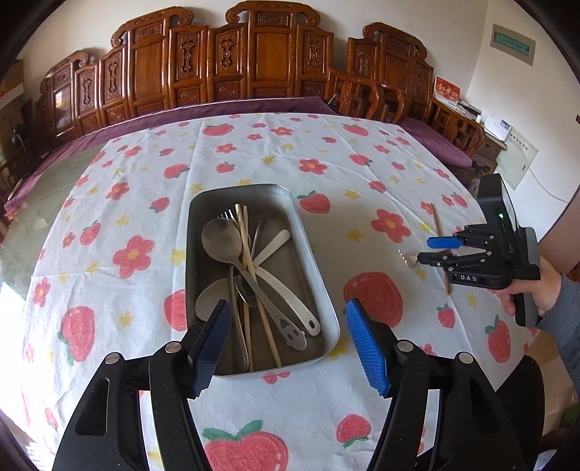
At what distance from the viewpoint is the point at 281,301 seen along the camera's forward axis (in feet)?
0.745

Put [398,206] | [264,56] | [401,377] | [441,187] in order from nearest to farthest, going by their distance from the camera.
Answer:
[401,377], [398,206], [441,187], [264,56]

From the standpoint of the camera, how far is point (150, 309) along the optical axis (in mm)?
210

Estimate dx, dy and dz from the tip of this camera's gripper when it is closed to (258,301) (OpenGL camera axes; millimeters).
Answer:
(-31, -20, -86)

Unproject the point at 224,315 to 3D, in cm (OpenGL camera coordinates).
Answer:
(-3.3, -3.5, -10.5)

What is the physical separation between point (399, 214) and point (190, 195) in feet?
1.146

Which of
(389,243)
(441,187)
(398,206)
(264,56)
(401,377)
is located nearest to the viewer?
(401,377)

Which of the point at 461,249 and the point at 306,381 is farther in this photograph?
the point at 461,249

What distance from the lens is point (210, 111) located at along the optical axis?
34.02 inches

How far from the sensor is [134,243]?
0.856ft

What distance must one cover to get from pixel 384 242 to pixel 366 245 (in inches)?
1.30

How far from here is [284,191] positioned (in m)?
0.270

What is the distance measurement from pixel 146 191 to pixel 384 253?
402mm

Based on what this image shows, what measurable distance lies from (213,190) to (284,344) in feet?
0.636

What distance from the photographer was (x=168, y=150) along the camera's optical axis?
418 mm

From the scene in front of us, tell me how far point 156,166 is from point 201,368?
1.450 feet

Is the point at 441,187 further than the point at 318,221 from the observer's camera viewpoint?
Yes

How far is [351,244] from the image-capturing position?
0.295 m

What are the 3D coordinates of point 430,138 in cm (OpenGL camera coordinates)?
(75.3, 57.7, -91.3)

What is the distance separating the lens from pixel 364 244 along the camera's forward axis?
29.8 centimetres

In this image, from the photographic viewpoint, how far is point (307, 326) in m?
0.209

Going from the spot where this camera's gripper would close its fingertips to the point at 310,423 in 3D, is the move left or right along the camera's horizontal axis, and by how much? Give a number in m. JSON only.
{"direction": "right", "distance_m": 0.020}

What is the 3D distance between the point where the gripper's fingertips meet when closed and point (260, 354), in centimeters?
10.2

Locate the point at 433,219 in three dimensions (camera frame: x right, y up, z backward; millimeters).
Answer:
(269, 50, -353)

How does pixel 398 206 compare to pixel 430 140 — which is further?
pixel 430 140

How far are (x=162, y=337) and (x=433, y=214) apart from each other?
0.470m

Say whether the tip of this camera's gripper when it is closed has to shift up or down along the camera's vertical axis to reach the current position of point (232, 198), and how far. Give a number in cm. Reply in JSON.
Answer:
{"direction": "up", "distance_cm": 9.5}
